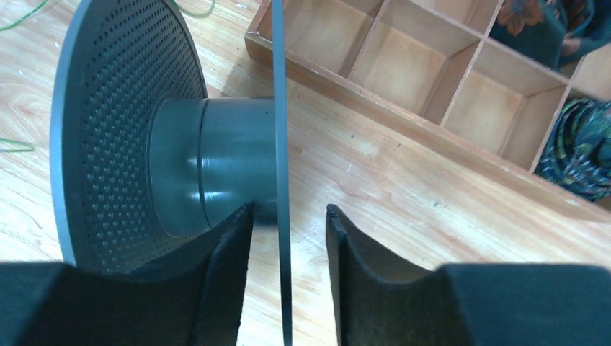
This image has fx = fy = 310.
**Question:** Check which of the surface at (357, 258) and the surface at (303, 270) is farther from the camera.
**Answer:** The surface at (303, 270) is deeper.

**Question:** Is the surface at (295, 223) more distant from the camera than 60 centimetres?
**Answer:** no

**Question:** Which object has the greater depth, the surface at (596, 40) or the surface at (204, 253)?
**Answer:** Probably the surface at (596, 40).

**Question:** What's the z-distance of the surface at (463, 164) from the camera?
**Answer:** Approximately 29.6 centimetres.

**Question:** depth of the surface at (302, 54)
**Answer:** I'd say 28.7 centimetres.

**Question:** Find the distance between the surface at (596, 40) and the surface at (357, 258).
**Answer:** It's about 29.3 centimetres.

